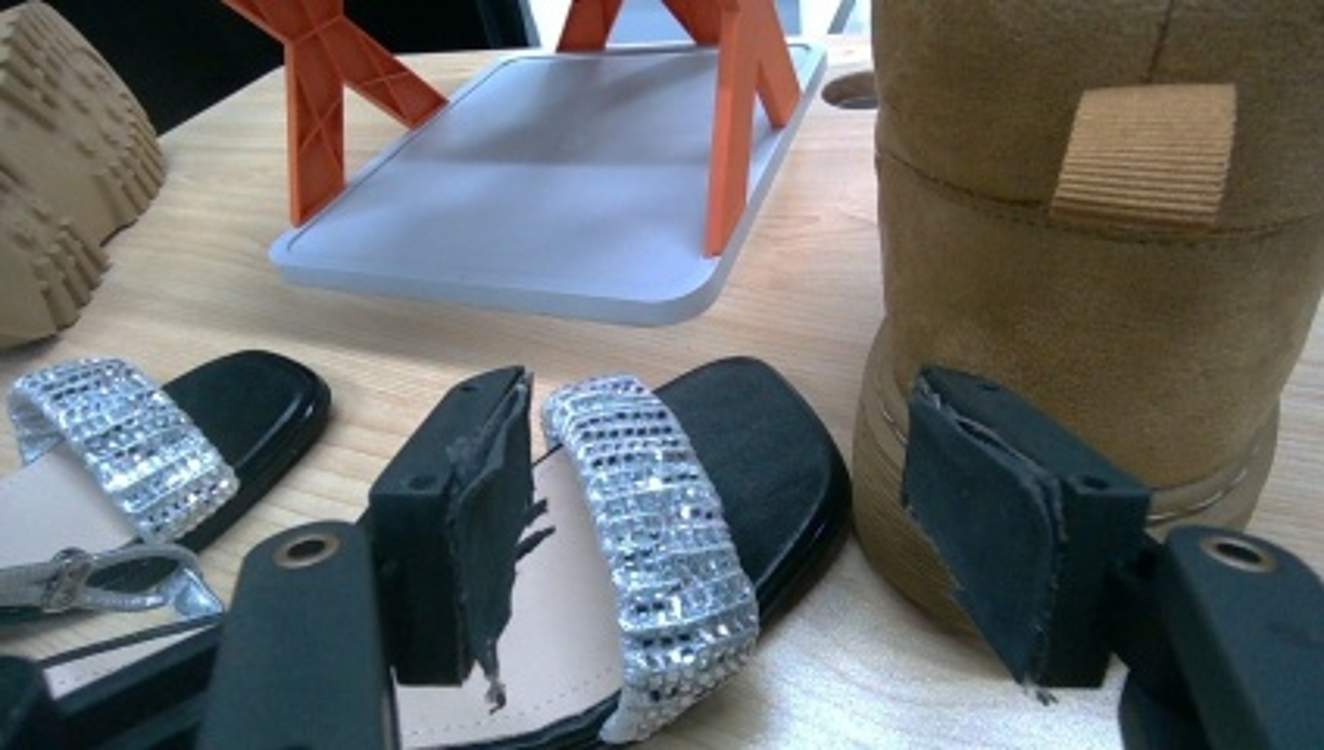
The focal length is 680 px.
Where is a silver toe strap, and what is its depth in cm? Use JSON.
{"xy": [688, 604], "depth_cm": 13.8}
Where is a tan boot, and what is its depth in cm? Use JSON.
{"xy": [1100, 195], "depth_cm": 7.8}
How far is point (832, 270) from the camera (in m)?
0.270
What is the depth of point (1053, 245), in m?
0.112
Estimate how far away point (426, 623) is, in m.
0.071
